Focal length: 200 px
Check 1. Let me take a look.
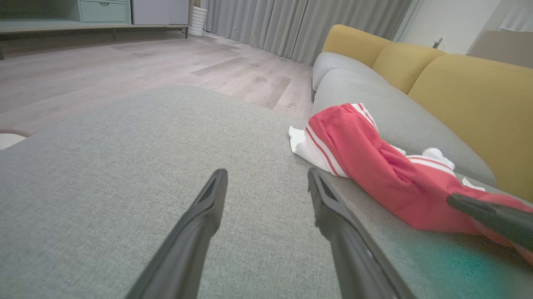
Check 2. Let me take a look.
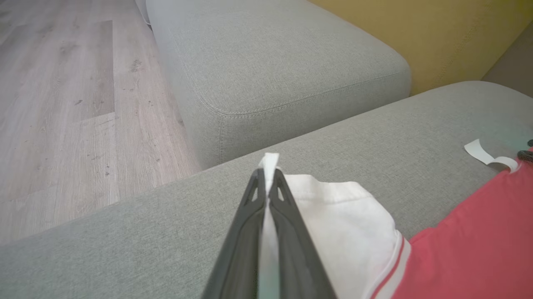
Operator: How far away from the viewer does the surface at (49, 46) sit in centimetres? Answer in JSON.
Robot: {"answer_cm": 119.1}
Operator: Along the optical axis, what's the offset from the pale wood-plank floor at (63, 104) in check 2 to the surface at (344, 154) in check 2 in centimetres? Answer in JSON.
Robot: {"answer_cm": -60.0}
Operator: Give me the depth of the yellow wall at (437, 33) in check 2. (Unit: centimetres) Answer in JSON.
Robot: {"answer_cm": 47.7}
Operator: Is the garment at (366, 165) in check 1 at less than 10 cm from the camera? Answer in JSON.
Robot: {"answer": false}
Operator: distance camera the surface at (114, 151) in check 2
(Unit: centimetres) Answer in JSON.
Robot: {"answer_cm": 70.2}
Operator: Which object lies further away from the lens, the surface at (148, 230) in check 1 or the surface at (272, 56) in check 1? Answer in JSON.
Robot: {"answer": "surface at (272, 56) in check 1"}
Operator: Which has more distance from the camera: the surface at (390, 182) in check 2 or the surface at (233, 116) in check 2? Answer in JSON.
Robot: {"answer": "surface at (233, 116) in check 2"}
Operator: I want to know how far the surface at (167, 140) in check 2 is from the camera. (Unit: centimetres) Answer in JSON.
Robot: {"answer_cm": 73.9}
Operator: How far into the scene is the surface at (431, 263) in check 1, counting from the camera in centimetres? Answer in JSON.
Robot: {"answer_cm": 19.6}
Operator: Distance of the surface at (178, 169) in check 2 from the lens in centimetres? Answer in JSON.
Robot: {"answer_cm": 66.2}
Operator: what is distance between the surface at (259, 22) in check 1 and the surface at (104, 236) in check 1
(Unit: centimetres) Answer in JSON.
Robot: {"answer_cm": 384.0}
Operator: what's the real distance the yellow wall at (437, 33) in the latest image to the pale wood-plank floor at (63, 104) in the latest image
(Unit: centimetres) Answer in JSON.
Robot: {"answer_cm": 136.8}
